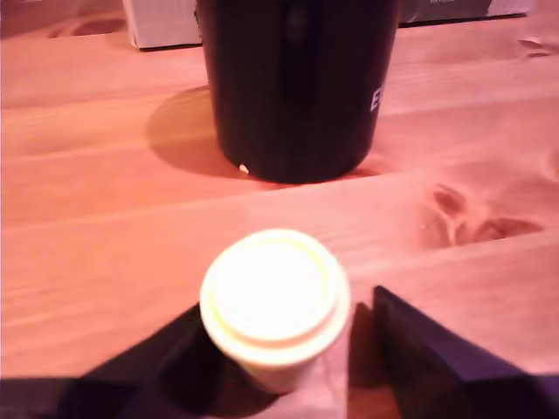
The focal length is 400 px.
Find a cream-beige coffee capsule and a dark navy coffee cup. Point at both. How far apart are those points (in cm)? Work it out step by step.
Cream-beige coffee capsule: at (273, 300), depth: about 8.8 cm
Dark navy coffee cup: at (297, 88), depth: about 14.6 cm
Offset across the image: about 6.6 cm
Depth offset = 14.6 - 8.8 = 5.8 cm
Distance = sqrt(offset across the image^2 + depth offset^2) = sqrt(6.6^2 + 5.8^2) = 8.8 cm
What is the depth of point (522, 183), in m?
0.18
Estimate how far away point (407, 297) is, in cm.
14.0
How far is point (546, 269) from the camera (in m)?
0.15
